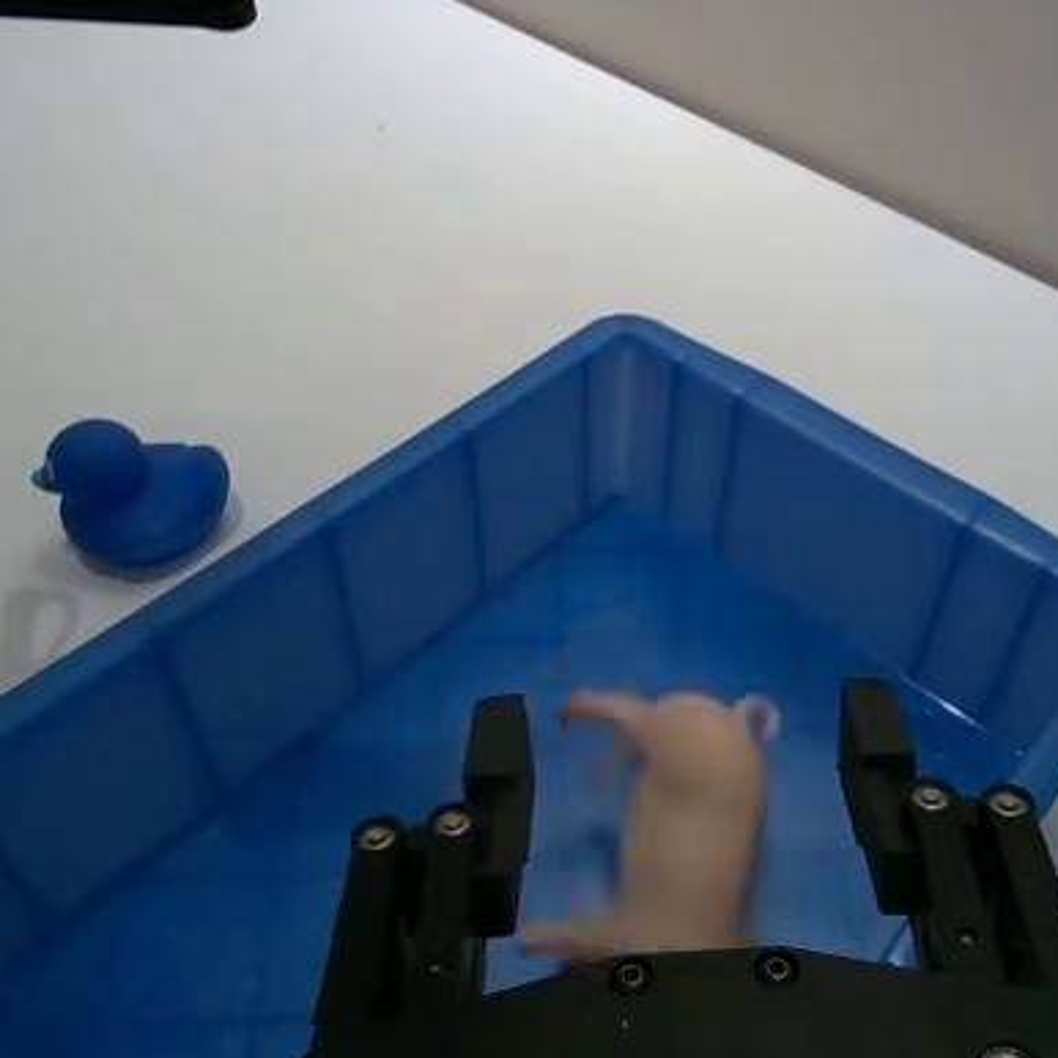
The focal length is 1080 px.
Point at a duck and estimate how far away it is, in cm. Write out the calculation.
Location: (132, 491)
Edges: (109, 570), (143, 443)
Size in pixels = sqrt((143 - 109)^2 + (570 - 443)^2) = 131 px
Real size ≈ 4.2 cm
Distance = focal length * real size / size in pixels = 1080 * 4.2 / 131 = 34.6 cm
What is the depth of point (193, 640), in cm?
24.7
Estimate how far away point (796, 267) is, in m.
0.488
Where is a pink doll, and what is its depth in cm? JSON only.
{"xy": [686, 859], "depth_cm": 25.0}
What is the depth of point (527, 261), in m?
0.481
